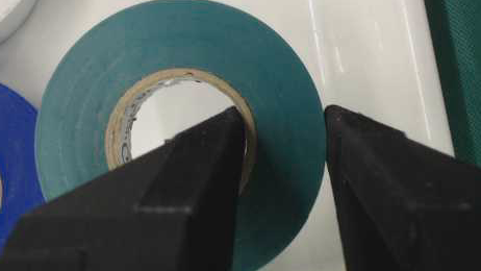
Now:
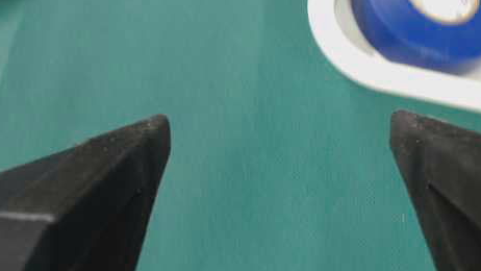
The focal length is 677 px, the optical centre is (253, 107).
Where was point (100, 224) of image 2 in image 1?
on the gripper
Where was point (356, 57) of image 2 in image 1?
out of view
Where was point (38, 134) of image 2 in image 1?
out of view
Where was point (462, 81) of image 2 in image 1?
out of view
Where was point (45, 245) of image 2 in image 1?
on the gripper
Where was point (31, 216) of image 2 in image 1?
on the gripper
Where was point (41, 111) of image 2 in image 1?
out of view
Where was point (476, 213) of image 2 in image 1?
on the gripper
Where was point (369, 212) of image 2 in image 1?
out of view
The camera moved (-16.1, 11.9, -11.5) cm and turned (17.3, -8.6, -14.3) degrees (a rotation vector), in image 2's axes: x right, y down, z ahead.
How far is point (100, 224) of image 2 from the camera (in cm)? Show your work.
Same point in image 1: it moves with the camera, so can't triangulate
Depth: about 11.0 cm
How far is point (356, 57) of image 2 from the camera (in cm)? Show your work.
Same point in image 1: out of view, so can't triangulate
Depth: about 26.2 cm
